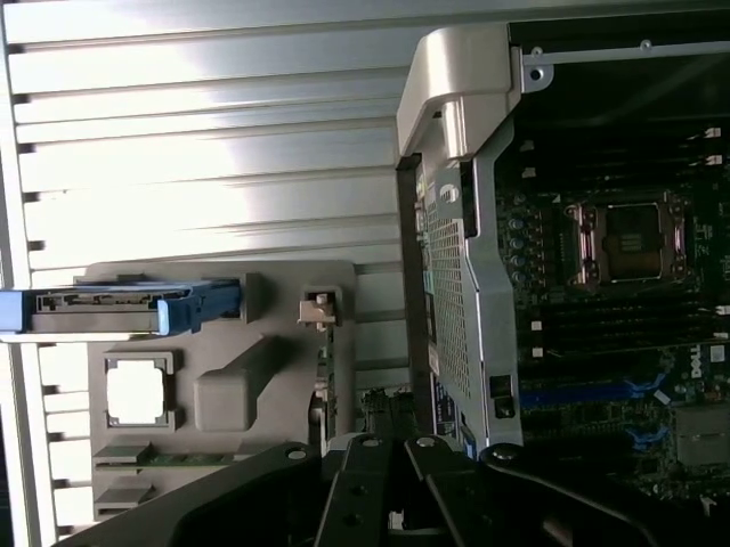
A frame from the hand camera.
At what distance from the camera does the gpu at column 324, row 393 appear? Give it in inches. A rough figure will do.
11in
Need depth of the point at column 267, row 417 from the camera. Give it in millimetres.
367mm
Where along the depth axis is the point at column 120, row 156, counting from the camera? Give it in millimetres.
366mm
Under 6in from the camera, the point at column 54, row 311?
nope
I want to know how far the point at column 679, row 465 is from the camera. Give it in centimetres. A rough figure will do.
36cm
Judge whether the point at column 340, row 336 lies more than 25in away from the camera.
nope
